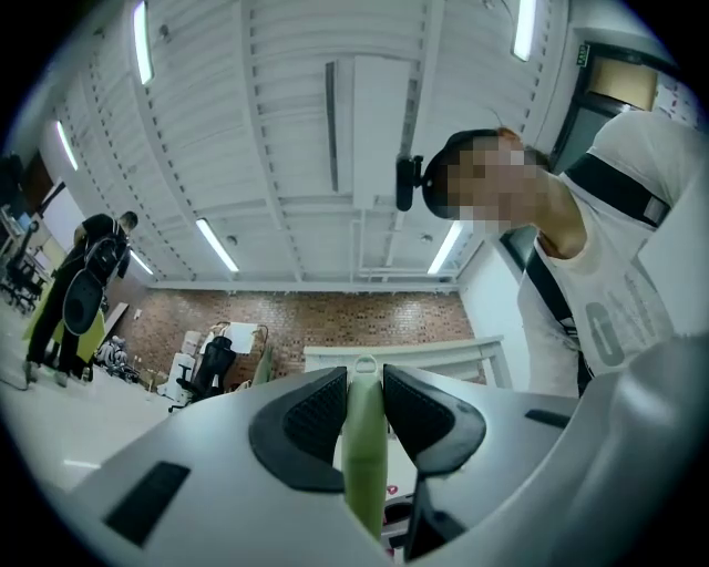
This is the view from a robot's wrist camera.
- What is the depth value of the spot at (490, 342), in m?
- Looks like 0.570 meters.
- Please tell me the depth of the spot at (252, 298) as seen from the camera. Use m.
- The camera is 3.148 meters from the spot at (252, 298).
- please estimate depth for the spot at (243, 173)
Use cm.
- The camera is 177.8 centimeters from the spot at (243, 173).
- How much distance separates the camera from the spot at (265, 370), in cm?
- Depth: 200.8 centimeters.
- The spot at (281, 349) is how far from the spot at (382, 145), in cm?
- That's roughly 321.2 centimeters.
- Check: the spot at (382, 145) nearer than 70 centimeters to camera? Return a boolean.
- False
